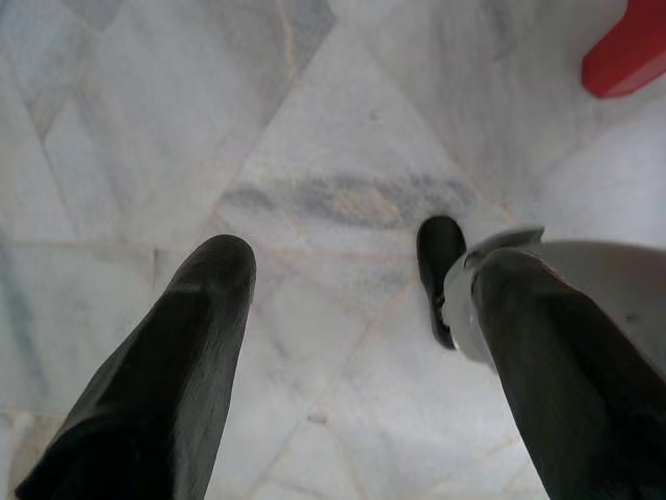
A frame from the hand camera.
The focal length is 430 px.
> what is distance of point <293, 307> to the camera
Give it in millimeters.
About 681 millimeters
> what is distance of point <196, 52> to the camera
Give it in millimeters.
About 677 millimeters
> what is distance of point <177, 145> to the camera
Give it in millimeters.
About 695 millimeters
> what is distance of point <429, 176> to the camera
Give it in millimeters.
About 628 millimeters
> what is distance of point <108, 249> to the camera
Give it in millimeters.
About 737 millimeters
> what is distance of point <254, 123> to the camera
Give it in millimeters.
About 668 millimeters
